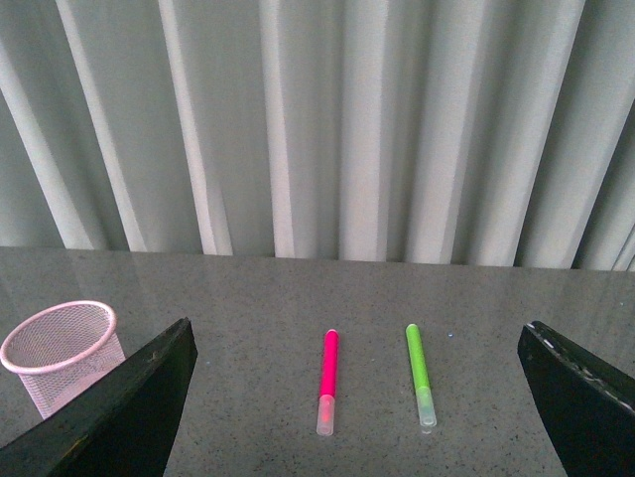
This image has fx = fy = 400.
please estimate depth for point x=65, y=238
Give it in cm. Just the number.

69.0

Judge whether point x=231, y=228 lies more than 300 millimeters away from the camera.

yes

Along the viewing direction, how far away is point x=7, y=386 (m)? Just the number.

0.434

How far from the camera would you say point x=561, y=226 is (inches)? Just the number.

23.1

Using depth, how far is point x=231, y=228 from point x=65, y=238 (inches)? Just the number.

11.9

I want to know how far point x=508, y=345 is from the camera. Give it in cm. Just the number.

47.6

